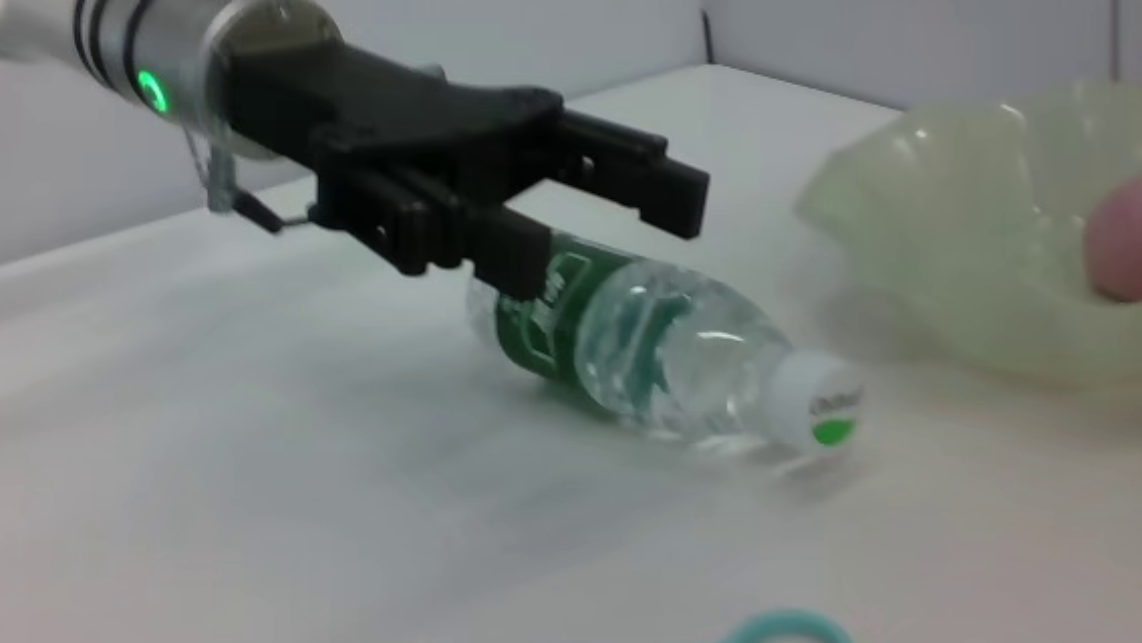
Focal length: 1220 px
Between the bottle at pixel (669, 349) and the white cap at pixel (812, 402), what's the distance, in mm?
57 millimetres
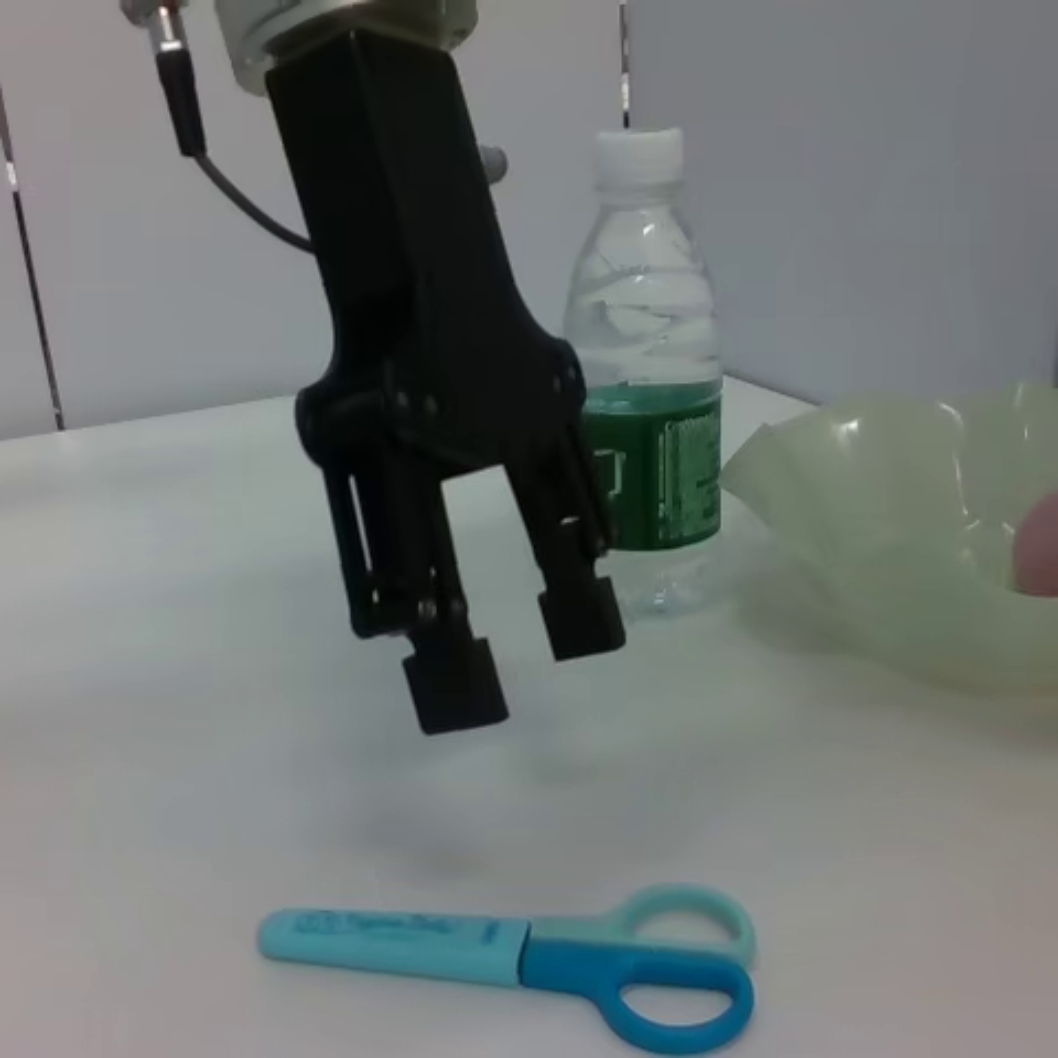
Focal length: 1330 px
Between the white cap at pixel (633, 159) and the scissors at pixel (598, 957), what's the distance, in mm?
268 millimetres
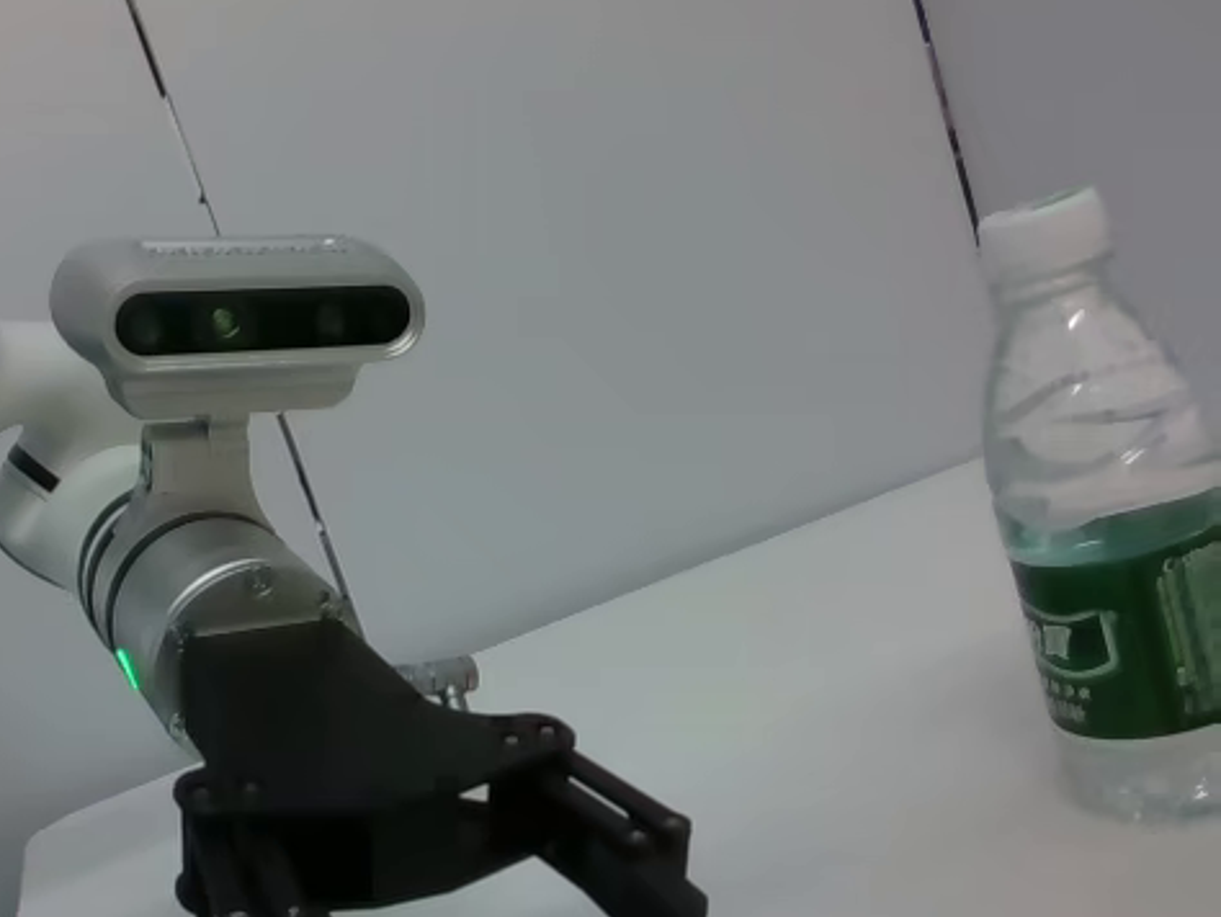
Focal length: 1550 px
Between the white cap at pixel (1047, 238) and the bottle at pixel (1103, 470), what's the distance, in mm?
64 millimetres
